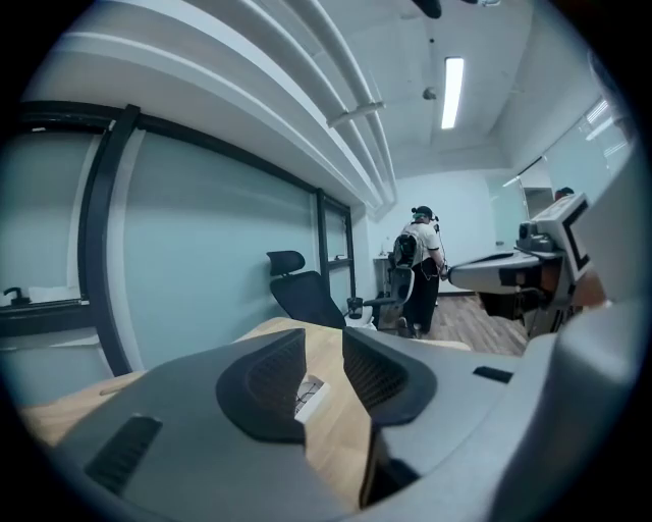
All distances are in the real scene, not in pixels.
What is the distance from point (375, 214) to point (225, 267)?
271.2 centimetres

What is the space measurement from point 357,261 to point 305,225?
113.6cm

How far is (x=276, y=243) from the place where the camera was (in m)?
1.147

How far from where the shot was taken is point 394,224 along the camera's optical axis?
9.436 ft

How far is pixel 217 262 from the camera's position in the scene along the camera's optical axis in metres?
0.750

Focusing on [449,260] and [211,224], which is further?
[449,260]

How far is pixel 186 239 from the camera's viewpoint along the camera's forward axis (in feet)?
1.994

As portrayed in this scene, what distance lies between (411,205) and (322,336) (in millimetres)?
3074

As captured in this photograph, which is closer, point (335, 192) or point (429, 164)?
point (335, 192)

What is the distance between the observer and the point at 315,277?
115.9cm

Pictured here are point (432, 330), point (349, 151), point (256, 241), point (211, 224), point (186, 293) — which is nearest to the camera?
point (186, 293)

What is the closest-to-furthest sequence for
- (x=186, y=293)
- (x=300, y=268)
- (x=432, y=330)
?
1. (x=186, y=293)
2. (x=300, y=268)
3. (x=432, y=330)

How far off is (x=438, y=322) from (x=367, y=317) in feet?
3.229

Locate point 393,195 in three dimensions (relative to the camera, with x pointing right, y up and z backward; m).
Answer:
(1.197, 1.094, -2.433)

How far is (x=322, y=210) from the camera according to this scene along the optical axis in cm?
157.9

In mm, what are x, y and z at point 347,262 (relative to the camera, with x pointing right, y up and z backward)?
(336, -69, -2233)

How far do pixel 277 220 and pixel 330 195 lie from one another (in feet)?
3.048

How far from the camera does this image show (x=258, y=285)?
985 millimetres

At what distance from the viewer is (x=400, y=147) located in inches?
104.25

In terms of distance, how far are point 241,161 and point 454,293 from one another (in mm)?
3610

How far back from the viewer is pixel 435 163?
94.41 inches

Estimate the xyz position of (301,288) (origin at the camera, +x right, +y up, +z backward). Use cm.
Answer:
(-15.6, -19.5, -97.2)

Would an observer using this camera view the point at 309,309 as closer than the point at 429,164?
Yes
